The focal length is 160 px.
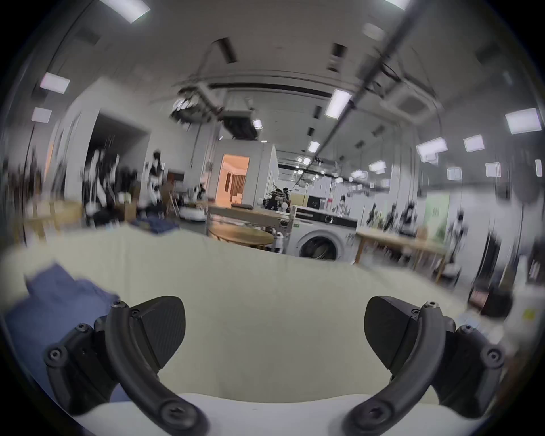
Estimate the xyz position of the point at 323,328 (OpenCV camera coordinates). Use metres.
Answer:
(0.130, 0.284, 0.342)

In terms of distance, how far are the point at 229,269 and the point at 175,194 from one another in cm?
424.1

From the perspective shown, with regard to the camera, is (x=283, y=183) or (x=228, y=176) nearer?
(x=228, y=176)

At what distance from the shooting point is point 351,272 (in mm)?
767

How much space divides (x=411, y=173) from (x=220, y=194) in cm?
805.6

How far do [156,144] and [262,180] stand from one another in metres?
4.043

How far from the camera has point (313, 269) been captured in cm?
76.8

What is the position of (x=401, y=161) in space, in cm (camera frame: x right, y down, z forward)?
(522.6, -229.3, 493.2)

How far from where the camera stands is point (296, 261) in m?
0.846

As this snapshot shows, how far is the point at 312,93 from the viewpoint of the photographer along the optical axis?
10.237 feet

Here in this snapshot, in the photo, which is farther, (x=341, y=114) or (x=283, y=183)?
(x=283, y=183)

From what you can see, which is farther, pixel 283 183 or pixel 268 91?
pixel 283 183

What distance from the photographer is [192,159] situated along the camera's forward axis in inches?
209.96

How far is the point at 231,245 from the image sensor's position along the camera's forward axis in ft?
2.972

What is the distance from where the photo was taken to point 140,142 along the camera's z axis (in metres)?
3.348

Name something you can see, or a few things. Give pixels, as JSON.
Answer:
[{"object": "shirt", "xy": [55, 306]}]

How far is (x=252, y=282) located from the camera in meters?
0.524

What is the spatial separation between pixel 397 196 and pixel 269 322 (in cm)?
688.2
